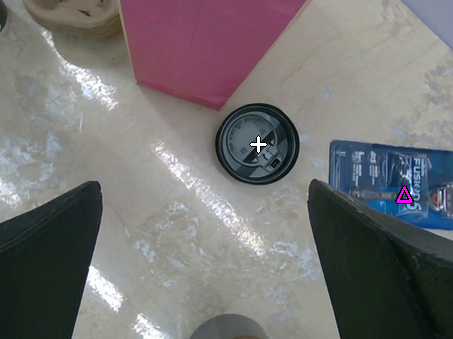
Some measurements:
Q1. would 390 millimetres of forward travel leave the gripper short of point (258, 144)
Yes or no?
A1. No.

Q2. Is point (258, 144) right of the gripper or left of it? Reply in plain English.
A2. Right, that's it.

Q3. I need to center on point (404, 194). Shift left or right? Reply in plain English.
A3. Right, that's it.

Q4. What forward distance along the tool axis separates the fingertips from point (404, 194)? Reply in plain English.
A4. About 157 millimetres.

